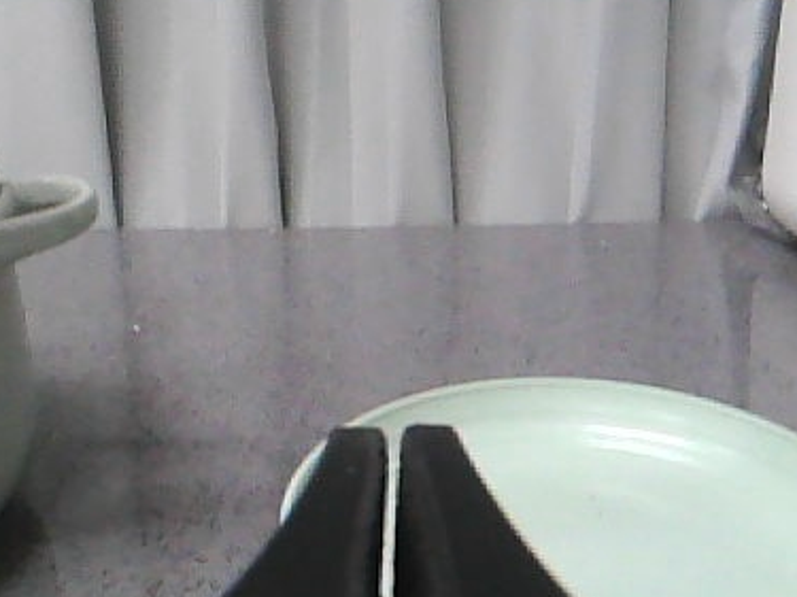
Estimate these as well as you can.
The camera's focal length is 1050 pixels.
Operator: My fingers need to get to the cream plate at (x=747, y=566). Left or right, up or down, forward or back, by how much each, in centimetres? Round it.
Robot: 11 centimeters right, 15 centimeters down and 18 centimeters forward to reach the cream plate at (x=747, y=566).
